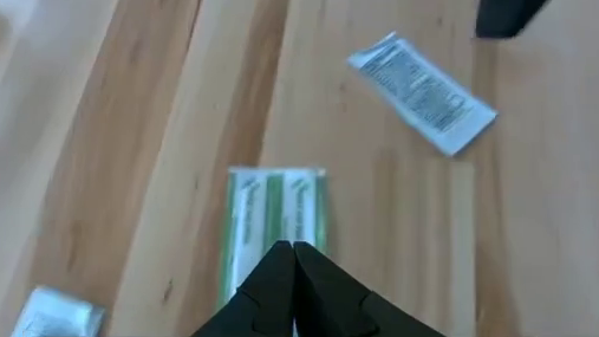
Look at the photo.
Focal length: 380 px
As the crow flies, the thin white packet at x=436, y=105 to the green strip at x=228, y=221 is 0.104 m.
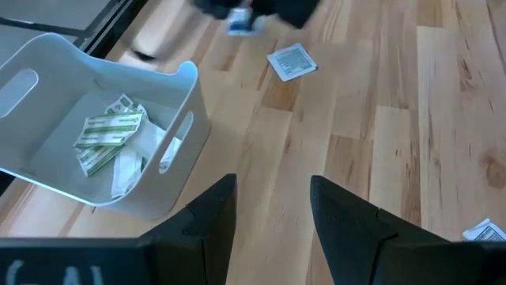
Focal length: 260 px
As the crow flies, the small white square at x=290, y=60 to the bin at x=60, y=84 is 0.274 m.
